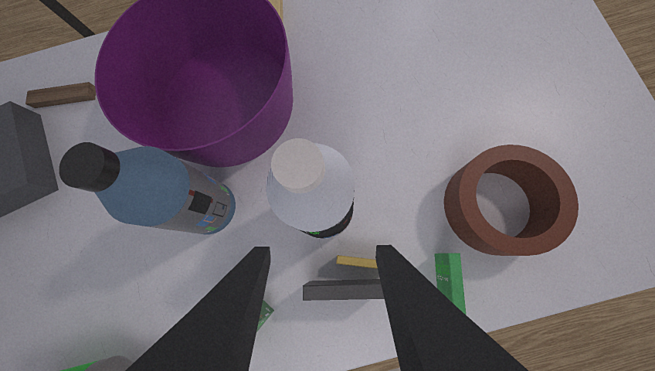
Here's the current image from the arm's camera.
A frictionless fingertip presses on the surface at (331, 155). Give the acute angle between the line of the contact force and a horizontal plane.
around 30 deg
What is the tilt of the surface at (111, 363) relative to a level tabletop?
around 80 deg
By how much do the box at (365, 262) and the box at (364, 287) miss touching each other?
around 0.4 in
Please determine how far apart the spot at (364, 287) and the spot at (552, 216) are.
around 7.6 in
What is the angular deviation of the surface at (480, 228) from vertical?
around 90 deg
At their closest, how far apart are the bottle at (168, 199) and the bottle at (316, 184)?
around 2.9 in
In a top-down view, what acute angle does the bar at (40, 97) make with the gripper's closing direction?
around 5 deg
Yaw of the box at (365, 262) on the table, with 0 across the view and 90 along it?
around 7 deg
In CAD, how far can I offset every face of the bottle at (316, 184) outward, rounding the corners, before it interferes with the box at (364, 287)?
around 1.7 in
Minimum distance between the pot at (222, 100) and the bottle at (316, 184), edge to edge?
around 2.2 in
